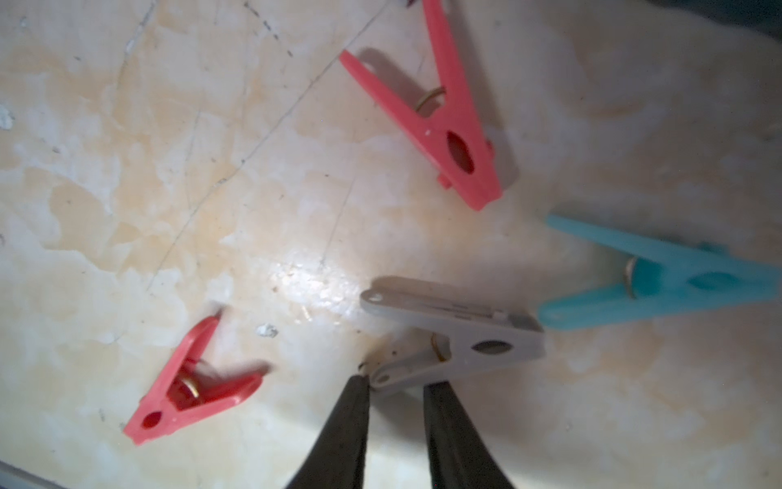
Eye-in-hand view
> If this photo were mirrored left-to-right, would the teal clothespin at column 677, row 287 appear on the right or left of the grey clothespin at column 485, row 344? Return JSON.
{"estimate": "left"}
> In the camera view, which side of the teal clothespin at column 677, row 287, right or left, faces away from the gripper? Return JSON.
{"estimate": "right"}
